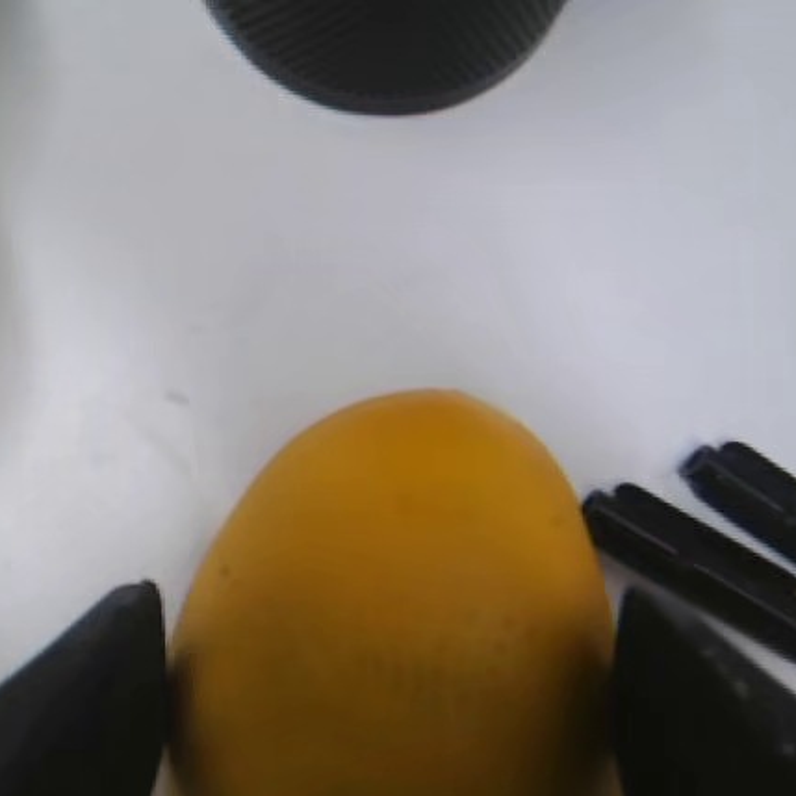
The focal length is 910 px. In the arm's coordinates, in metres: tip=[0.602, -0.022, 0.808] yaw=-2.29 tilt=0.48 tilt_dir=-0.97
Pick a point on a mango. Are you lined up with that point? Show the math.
Mango: pixel (396, 650)
Going straight down, the gripper lands at: (388, 680)
Error right in the picture ~ -0.002 m
Error up in the picture ~ 0.006 m
Picture right, in the arm's axes = (cos(yaw), sin(yaw)) = (cos(-2.29), sin(-2.29)) = (-0.659, -0.752)
Picture up, in the arm's axes = (-sin(yaw), cos(yaw)) = (0.752, -0.659)
Move = error right * picture right + error up * picture up = -0.002 * (-0.659, -0.752) + 0.006 * (0.752, -0.659) = (0.006, -0.002) m
New position = tip + move = (0.602, -0.022) + (0.006, -0.002) = (0.608, -0.024) m
Length of the move = sqrt(0.006**2 + (-0.002)**2) = 0.006 m
Lined up (within 0.02 m)? 0.006 < 0.02, so yes
